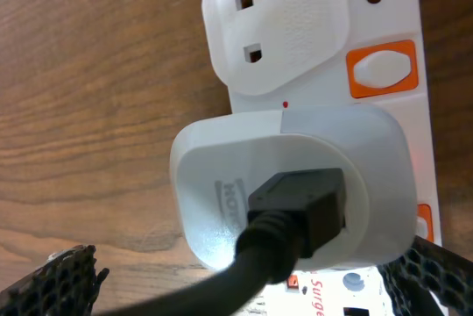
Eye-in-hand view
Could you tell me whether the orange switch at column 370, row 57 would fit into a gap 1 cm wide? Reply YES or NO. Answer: NO
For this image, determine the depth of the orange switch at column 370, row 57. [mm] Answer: Around 90 mm.
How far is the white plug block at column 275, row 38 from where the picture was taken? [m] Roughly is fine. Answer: 0.10 m, roughly.
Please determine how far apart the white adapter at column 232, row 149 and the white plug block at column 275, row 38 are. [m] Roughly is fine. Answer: I get 0.05 m.
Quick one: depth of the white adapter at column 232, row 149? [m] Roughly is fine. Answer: The white adapter at column 232, row 149 sits about 0.08 m away.
